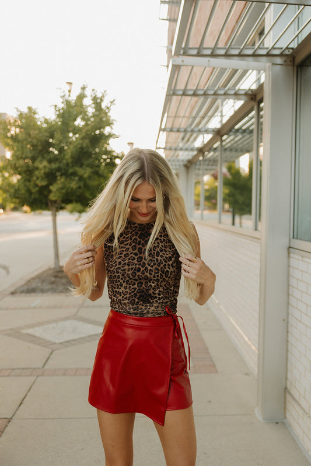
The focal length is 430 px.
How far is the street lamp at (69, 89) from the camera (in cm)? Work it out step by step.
Opposite edges: (67, 81), (69, 96)
True size ≈ 33.6 cm
Apparent size = sqrt((69 - 67)^2 + (96 - 81)^2) = 15 px
Depth = focal length * true size / apparent size = 430 * 33.6 / 15 = 963.2 cm
